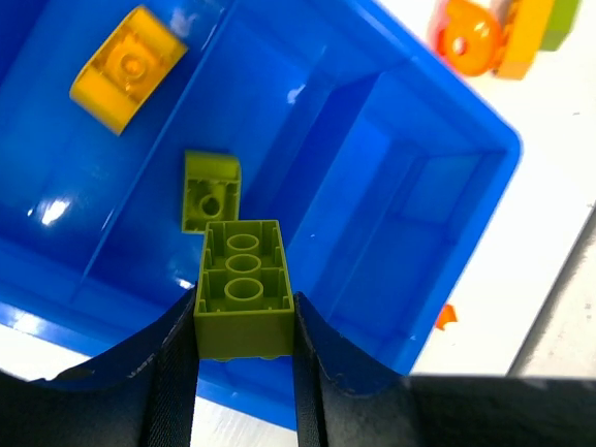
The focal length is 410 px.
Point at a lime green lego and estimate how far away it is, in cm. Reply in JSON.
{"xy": [243, 305], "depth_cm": 13.1}
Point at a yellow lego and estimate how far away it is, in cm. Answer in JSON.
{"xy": [133, 61], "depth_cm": 20.9}
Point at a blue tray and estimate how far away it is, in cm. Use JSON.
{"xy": [381, 164], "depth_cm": 29.0}
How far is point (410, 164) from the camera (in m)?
0.29
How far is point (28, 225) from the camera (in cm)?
22.3
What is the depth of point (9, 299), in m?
0.16
